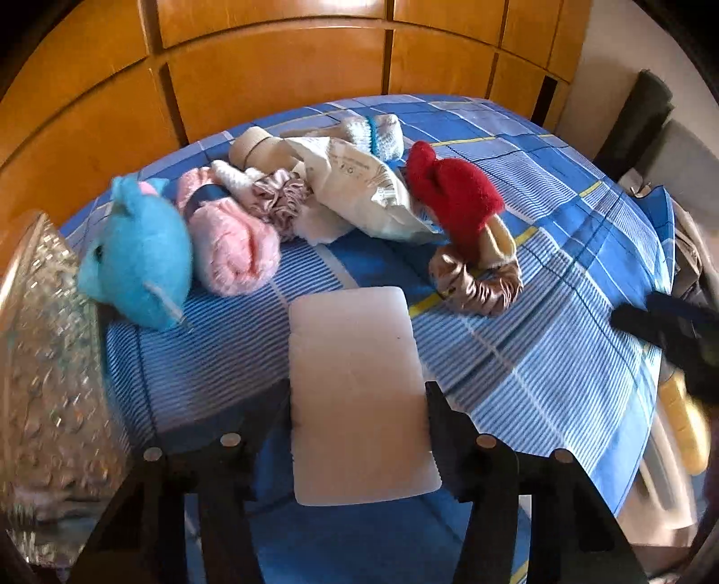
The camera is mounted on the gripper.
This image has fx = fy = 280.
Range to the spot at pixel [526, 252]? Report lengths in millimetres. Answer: 181 mm
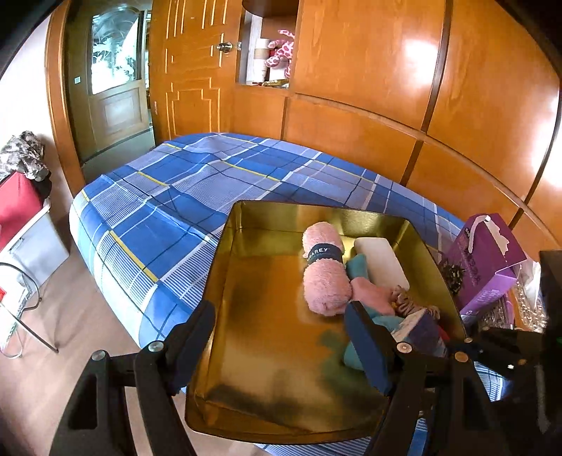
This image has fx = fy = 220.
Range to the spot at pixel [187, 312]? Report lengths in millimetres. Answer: 217 mm
